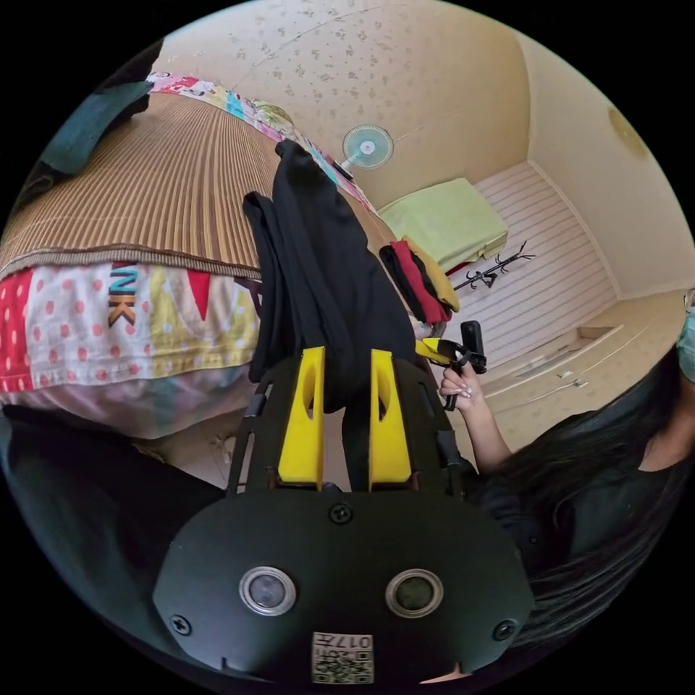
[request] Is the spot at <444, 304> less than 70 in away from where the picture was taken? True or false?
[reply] true
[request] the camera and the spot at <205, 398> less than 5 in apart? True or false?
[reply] false
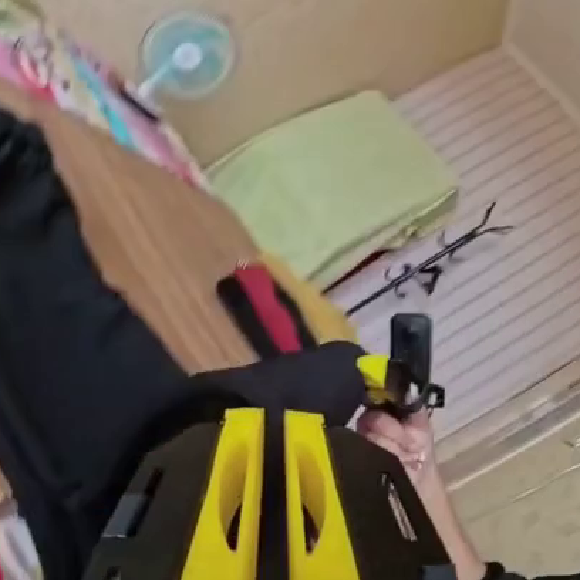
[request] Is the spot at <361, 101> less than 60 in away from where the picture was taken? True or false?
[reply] false
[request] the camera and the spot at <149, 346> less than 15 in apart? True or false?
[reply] false
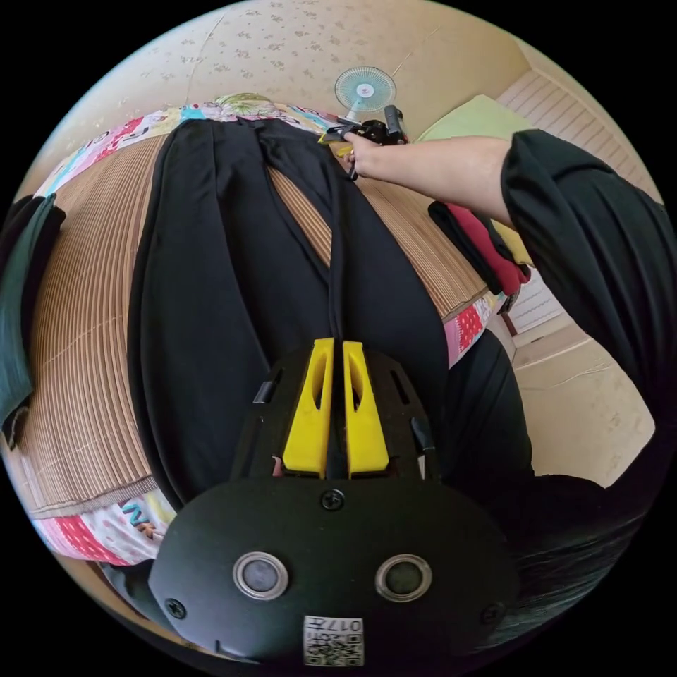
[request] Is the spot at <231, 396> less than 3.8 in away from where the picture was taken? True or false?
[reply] false
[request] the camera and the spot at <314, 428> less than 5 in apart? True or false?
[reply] true
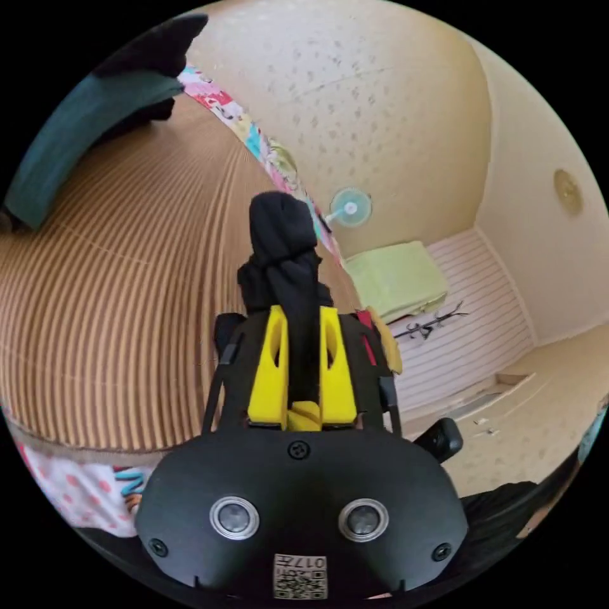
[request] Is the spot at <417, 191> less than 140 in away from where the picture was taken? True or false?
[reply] true
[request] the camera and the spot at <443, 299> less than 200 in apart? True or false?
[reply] true
